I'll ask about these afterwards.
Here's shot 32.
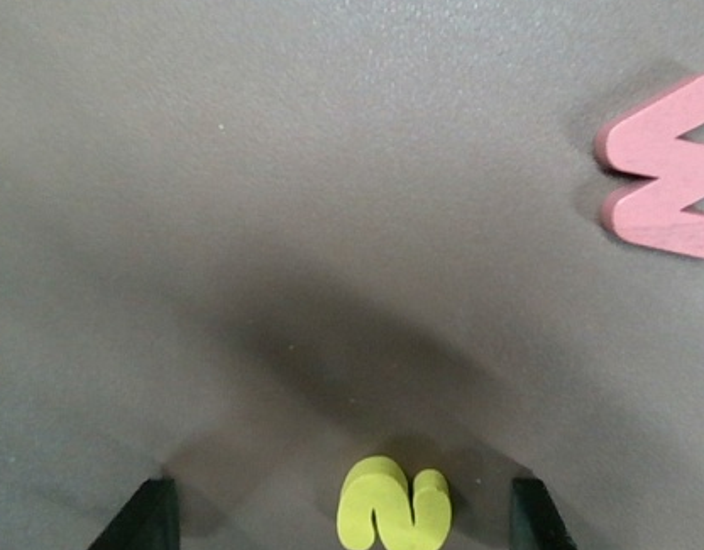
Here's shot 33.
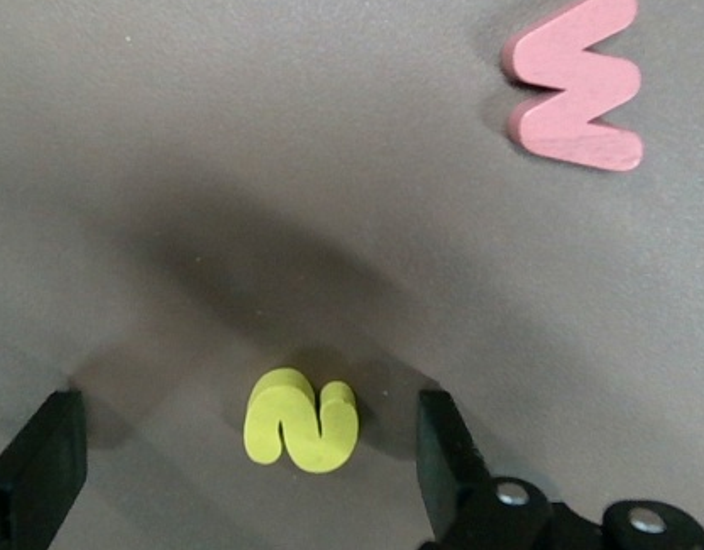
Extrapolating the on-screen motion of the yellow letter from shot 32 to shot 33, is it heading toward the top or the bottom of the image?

the top

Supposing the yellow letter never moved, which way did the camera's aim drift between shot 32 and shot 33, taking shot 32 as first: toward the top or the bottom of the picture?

the bottom

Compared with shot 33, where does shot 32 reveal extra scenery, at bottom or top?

top

